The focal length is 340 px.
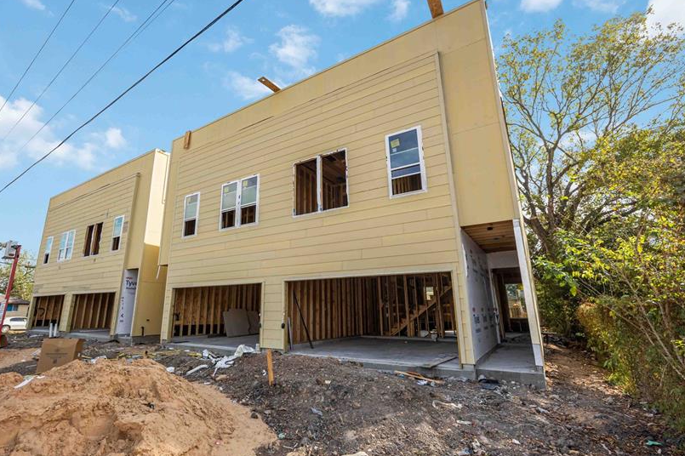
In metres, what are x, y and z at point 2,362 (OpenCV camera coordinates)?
(-10.52, 4.17, 9.47)

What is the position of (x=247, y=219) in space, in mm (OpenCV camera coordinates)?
(-2992, -279, 10259)

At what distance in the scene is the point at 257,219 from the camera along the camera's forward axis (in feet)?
32.2

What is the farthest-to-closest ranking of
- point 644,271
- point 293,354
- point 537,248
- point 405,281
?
point 537,248 > point 405,281 > point 293,354 > point 644,271

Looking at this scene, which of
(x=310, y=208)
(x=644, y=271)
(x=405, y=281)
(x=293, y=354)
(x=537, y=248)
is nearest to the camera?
(x=644, y=271)

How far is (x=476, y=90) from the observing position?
25.1ft

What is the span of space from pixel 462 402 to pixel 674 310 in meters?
2.83

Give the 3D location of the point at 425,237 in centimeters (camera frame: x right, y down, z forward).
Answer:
(171, 21, 747)

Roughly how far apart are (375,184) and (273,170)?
3377 mm

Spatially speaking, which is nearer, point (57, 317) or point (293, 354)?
point (293, 354)

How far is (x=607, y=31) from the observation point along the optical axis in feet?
46.1

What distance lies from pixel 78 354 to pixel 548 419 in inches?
375

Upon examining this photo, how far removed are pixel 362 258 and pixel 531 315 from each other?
11.2ft

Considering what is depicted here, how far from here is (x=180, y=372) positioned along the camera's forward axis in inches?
291

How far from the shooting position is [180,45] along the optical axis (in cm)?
615

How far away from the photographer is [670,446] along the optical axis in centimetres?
430

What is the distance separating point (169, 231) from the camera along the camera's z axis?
12154 mm

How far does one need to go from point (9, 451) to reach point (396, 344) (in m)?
8.83

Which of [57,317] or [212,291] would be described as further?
[57,317]

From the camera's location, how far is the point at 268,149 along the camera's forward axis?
1024 cm

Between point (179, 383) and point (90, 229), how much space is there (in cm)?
1554

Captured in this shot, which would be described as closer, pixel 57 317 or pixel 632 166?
pixel 632 166

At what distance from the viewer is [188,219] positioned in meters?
11.6
